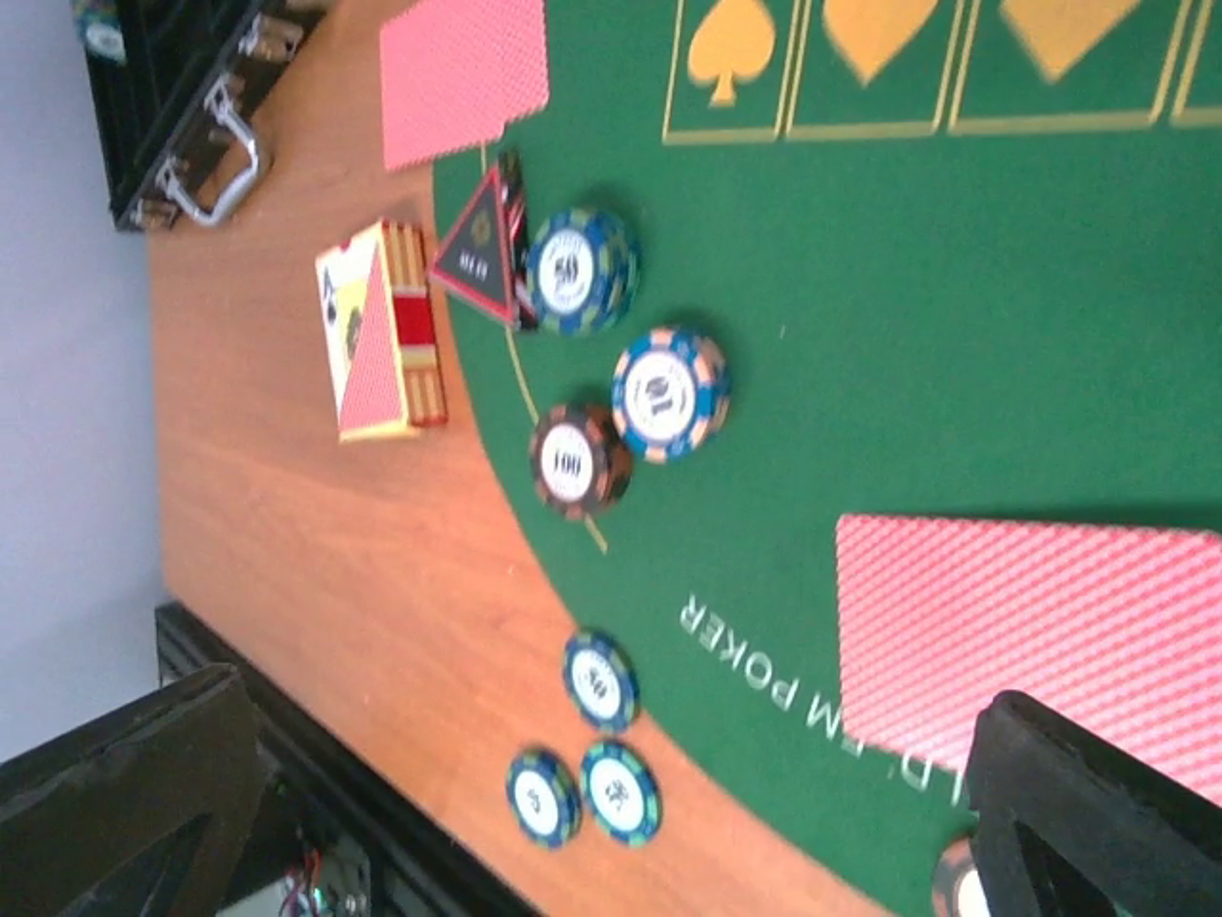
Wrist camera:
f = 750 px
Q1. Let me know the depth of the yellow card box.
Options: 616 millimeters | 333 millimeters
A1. 333 millimeters

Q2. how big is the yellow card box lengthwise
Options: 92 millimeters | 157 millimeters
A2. 92 millimeters

